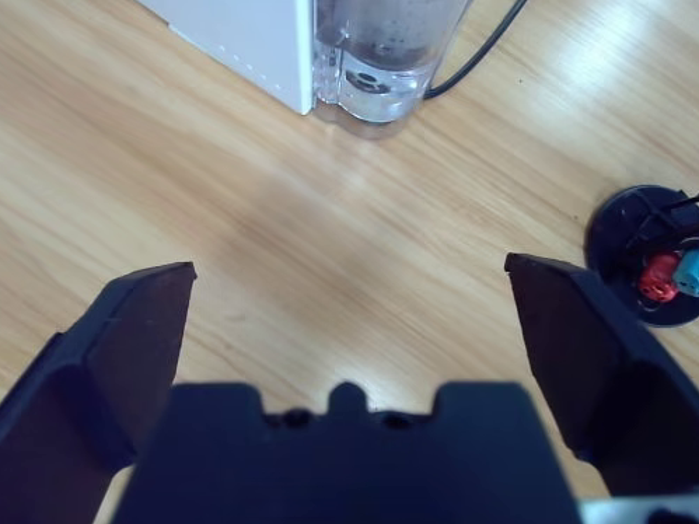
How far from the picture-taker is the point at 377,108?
11.23 inches

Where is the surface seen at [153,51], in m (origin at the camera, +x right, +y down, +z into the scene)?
(-0.148, -0.159, 0.321)

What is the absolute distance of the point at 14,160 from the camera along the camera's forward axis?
29.6 centimetres

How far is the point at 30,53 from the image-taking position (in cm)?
31.2

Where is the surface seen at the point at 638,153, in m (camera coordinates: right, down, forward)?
(0.233, -0.088, 0.341)

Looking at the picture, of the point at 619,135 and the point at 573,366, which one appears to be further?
the point at 619,135

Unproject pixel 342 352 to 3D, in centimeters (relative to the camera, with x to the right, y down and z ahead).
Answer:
(-0.5, 6.4, 29.1)

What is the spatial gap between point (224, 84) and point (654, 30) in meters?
0.366

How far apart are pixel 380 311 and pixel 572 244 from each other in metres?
0.158

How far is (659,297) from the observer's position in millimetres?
285

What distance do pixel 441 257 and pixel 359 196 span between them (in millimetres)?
76

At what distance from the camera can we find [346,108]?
29.5cm

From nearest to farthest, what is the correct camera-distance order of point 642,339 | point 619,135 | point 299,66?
1. point 642,339
2. point 299,66
3. point 619,135

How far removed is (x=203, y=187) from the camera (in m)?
0.305

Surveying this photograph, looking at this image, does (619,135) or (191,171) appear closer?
(191,171)

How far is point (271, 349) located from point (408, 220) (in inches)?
5.42

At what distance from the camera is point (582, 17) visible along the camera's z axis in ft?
1.184

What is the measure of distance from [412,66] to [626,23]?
25.0 cm

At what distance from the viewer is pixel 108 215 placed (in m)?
0.295

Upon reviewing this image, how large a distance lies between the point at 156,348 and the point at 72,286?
9.33 inches

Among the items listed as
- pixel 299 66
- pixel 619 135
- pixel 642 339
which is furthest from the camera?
pixel 619 135

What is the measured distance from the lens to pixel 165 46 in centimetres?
32.3

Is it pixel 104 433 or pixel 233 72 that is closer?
pixel 104 433
